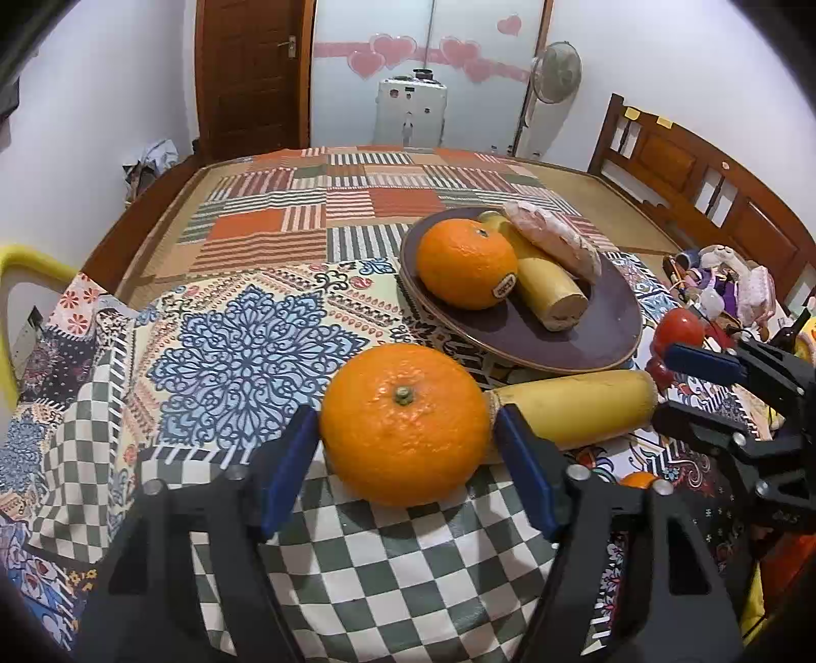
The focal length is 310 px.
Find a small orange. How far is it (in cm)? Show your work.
Location: (465, 263)
Opposite edges: (421, 239), (511, 289)
Span in pixels = √((511 − 421)² + (289 − 239)²) = 103 px
Real span ≈ 6.1 cm
Distance = focal length × real span ÷ span in pixels = 310 × 6.1 ÷ 103 = 18.4 cm
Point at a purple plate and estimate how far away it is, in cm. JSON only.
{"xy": [605, 339], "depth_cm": 18.8}
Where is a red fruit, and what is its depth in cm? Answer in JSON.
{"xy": [678, 325], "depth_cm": 17.9}
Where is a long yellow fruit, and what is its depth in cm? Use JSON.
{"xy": [576, 410], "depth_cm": 12.6}
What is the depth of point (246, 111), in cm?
176.0
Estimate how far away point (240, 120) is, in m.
1.793
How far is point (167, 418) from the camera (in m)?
0.128
